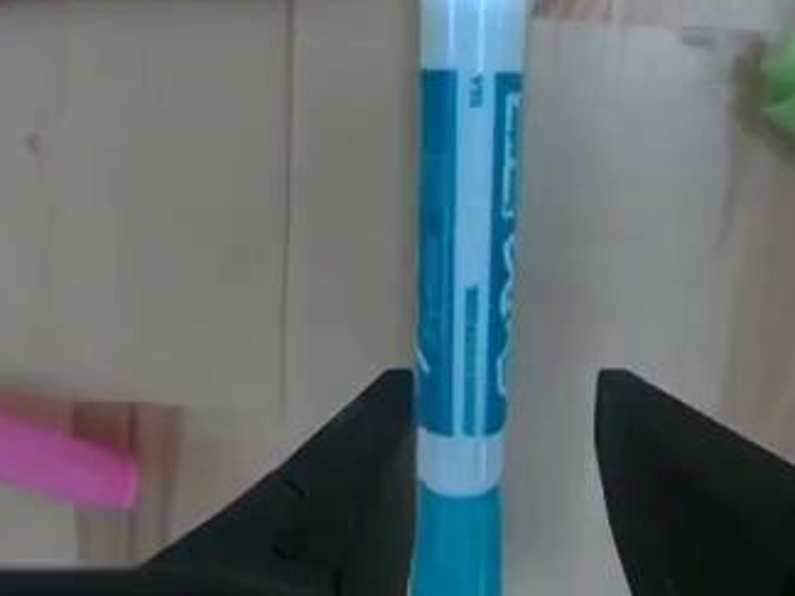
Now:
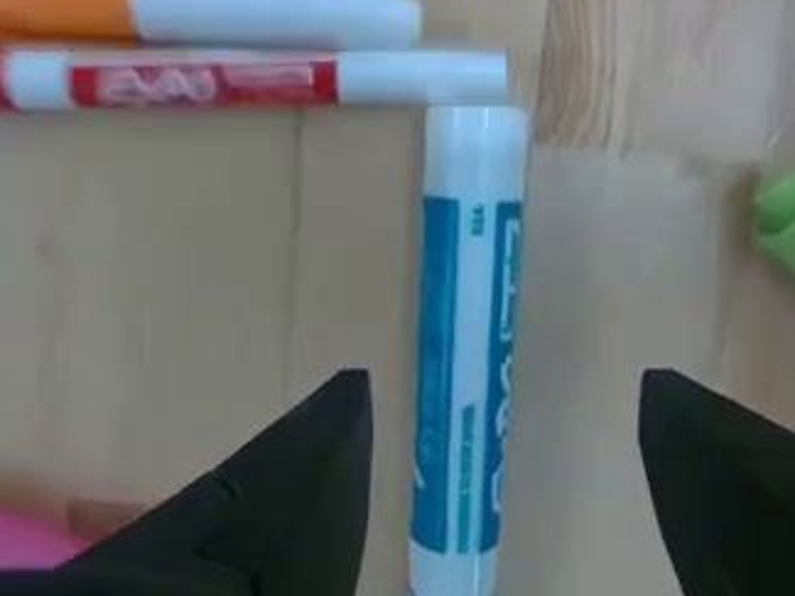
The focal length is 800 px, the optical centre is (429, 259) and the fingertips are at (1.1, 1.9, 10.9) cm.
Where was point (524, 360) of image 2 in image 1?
[528, 238]
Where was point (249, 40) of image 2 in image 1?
out of view
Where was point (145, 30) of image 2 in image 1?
out of view
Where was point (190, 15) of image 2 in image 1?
out of view
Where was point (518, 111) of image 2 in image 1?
out of view
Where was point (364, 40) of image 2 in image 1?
out of view
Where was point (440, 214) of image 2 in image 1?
[437, 87]
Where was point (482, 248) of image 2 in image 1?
[481, 121]
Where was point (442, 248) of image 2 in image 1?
[441, 122]
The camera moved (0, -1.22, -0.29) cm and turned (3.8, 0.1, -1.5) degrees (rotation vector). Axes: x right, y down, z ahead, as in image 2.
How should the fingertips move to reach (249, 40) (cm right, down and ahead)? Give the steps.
In image 1: out of view, so can't triangulate
Estimated depth: about 14.2 cm
Right of the camera = (x - centre x) * depth / focal length = (249 - 429) * 14.2 / 800 = -3.2 cm
Down from the camera = (y - centre y) * depth / focal length = (40 - 259) * 14.2 / 800 = -3.9 cm
Offset = (right, down, depth) - fingertips = (-3.2, -3.9, 14.2) - (1.1, 1.9, 10.9) = (-4.3, -5.8, 3.3) cm
If I closed now, would that point be between the fingertips? no
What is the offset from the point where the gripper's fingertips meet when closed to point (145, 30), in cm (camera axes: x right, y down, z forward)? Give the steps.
In image 1: out of view, so can't triangulate
Estimated depth: about 14.1 cm
Right of the camera = (x - centre x) * depth / focal length = (145 - 429) * 14.1 / 800 = -5.0 cm
Down from the camera = (y - centre y) * depth / focal length = (30 - 259) * 14.1 / 800 = -4.0 cm
Offset = (right, down, depth) - fingertips = (-5.0, -4.0, 14.1) - (1.1, 1.9, 10.9) = (-6.1, -5.9, 3.2) cm
If I closed now, would that point be between the fingertips? no
